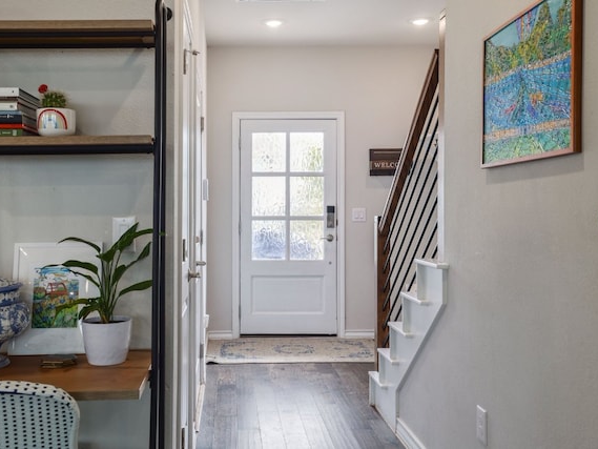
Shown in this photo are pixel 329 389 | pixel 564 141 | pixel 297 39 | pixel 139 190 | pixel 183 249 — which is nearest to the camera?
pixel 564 141

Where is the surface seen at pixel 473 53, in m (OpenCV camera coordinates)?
(0.66, -0.65, 2.21)

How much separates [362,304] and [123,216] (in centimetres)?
375

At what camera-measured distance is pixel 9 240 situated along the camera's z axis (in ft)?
6.03

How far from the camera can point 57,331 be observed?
178cm

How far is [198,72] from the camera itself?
3.44m

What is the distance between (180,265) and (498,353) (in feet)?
3.78

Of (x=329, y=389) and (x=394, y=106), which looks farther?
(x=394, y=106)

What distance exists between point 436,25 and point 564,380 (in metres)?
3.86

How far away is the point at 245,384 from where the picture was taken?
397 centimetres

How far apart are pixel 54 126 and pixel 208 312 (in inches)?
146

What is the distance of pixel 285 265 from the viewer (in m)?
5.30

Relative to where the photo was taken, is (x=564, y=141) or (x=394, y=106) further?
(x=394, y=106)

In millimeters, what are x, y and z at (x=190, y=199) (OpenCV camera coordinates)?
(-525, -122, 2799)

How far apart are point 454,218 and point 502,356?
66 centimetres

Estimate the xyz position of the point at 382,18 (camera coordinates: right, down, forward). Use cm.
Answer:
(65, -162, 457)

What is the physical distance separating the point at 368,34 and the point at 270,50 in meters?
0.91

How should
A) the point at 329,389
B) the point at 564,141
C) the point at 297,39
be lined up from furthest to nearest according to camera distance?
the point at 297,39 > the point at 329,389 > the point at 564,141

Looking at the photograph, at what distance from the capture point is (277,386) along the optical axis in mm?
3920

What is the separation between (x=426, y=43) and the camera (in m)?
5.32

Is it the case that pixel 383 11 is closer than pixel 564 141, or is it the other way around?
pixel 564 141

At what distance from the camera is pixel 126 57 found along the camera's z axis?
6.09 feet

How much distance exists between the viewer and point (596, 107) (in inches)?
56.6
